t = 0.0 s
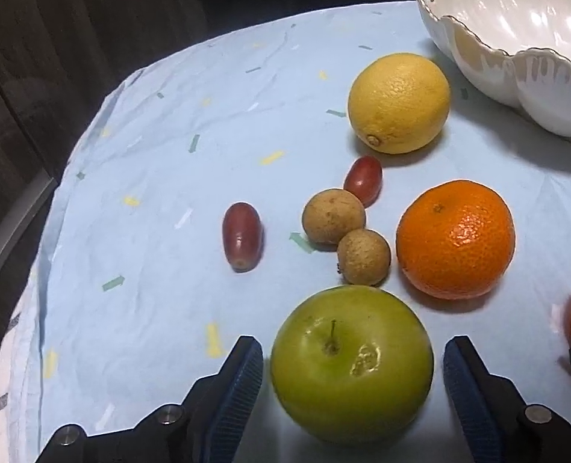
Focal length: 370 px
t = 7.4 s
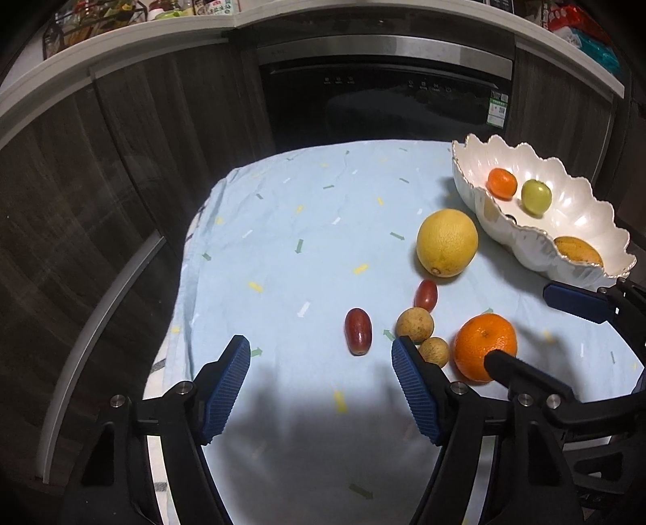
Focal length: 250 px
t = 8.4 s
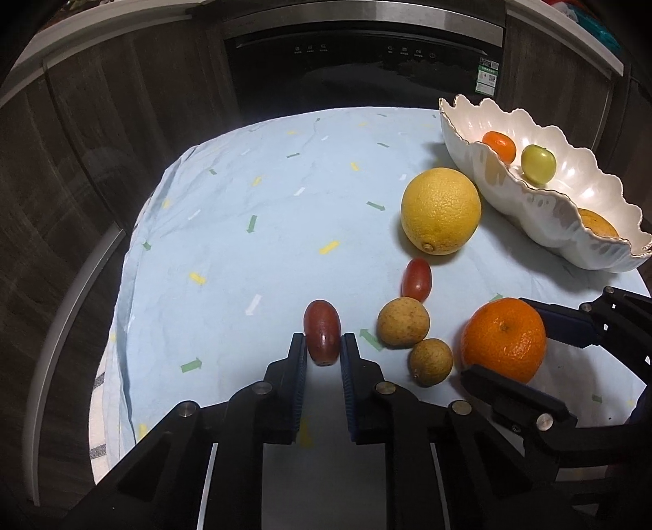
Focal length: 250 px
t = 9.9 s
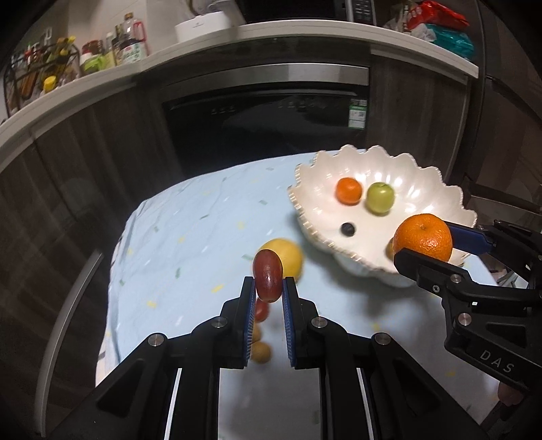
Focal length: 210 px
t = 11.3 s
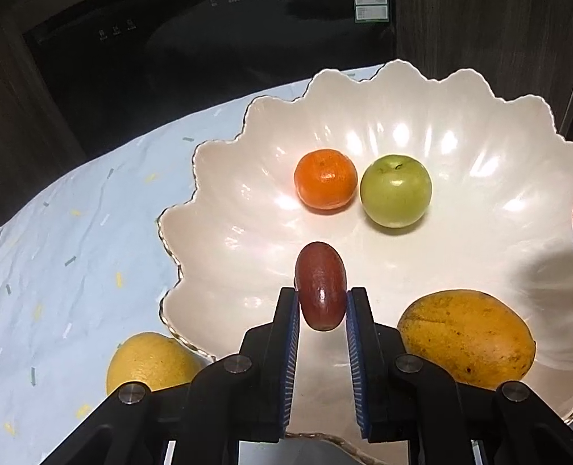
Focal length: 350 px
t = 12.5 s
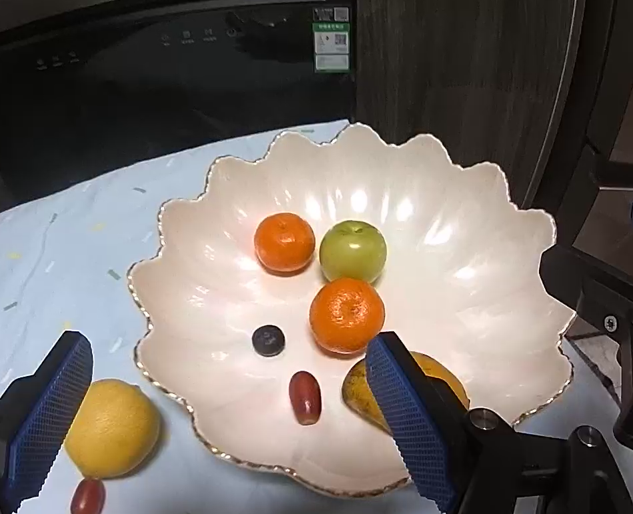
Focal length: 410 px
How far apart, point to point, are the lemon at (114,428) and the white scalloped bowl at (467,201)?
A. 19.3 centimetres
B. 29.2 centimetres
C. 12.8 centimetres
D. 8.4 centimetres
B. 29.2 centimetres
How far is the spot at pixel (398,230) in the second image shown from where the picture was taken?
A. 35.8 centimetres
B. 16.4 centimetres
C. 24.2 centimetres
C. 24.2 centimetres
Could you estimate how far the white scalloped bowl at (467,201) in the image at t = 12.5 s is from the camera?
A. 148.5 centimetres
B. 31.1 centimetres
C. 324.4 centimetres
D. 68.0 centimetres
B. 31.1 centimetres
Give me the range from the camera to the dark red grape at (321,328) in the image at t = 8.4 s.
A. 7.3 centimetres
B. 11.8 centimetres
B. 11.8 centimetres
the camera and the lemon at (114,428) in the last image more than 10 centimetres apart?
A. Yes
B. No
A. Yes
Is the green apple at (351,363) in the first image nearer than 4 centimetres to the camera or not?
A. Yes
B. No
B. No
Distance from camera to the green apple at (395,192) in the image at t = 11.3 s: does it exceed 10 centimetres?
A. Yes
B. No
A. Yes
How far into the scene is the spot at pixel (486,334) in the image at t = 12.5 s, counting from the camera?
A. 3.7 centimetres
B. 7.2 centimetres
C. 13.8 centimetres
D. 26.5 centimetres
D. 26.5 centimetres
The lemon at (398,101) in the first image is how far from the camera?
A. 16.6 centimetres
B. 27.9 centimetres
A. 16.6 centimetres
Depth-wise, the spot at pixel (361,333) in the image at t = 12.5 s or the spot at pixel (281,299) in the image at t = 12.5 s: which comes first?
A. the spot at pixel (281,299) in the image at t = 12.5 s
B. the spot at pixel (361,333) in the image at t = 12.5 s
B. the spot at pixel (361,333) in the image at t = 12.5 s
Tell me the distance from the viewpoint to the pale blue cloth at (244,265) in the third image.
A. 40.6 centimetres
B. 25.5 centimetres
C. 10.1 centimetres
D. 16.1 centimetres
D. 16.1 centimetres
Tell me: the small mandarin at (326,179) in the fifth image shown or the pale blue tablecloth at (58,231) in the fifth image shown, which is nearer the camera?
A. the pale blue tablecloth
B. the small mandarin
B. the small mandarin
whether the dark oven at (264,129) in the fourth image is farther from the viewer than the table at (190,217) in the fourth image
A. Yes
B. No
A. Yes
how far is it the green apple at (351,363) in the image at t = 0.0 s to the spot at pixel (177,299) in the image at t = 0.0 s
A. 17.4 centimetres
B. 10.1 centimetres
B. 10.1 centimetres
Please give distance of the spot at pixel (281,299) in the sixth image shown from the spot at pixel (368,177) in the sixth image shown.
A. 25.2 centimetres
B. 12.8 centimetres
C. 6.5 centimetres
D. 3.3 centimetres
B. 12.8 centimetres
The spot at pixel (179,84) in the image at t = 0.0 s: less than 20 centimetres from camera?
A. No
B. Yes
A. No
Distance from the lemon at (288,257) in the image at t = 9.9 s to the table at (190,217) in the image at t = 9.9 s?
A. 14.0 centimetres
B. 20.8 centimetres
B. 20.8 centimetres
